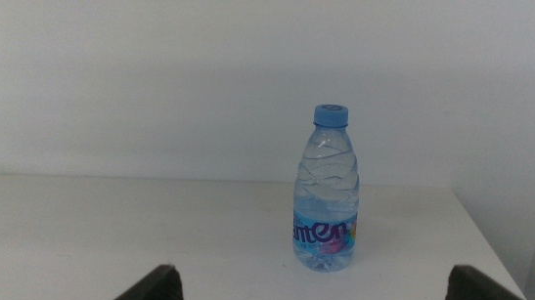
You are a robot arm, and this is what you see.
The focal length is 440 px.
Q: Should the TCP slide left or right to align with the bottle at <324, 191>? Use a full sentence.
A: Aligning the TCP with the bottle at <324, 191> requires a shift to the right.
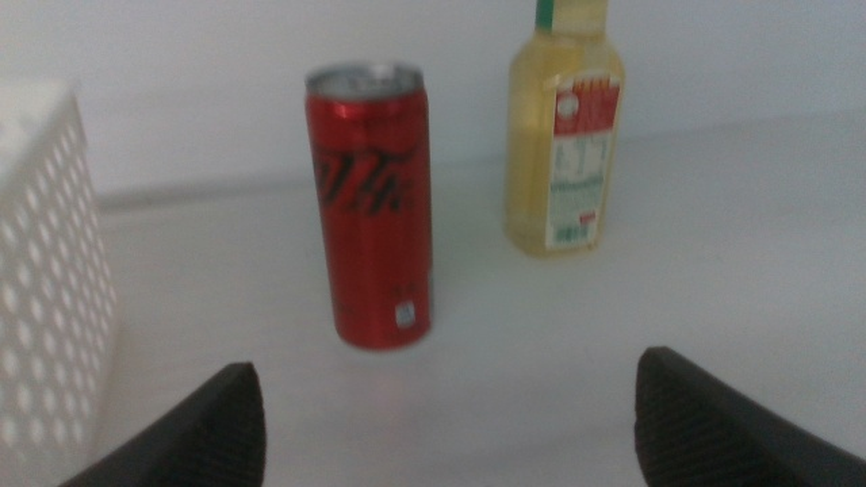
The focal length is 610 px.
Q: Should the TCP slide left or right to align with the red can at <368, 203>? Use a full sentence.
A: Aligning the TCP with the red can at <368, 203> requires a shift to the left.
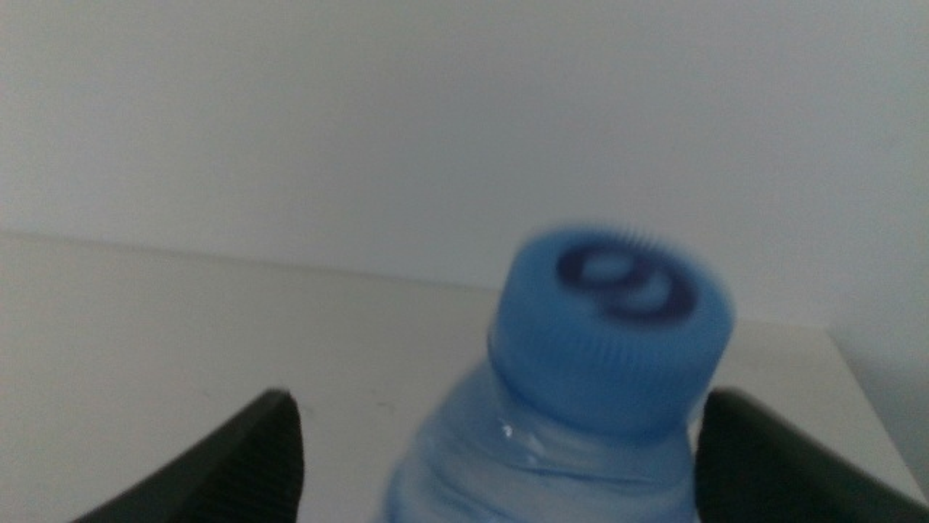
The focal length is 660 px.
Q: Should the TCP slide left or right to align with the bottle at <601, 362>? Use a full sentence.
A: Aligning the TCP with the bottle at <601, 362> requires a shift to the right.
